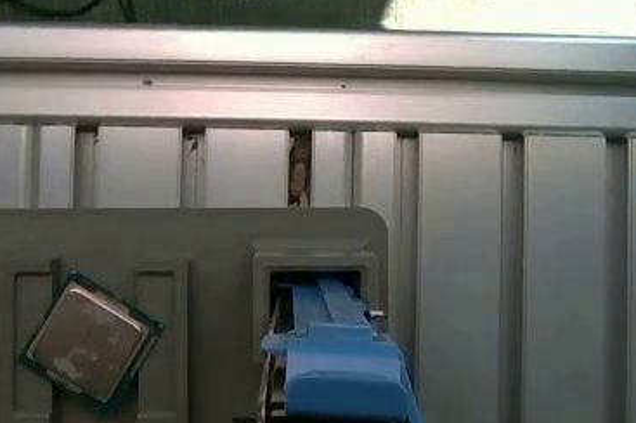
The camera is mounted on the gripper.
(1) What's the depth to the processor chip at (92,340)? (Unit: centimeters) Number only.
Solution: 23.2
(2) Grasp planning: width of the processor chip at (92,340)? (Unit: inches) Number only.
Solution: 1.4
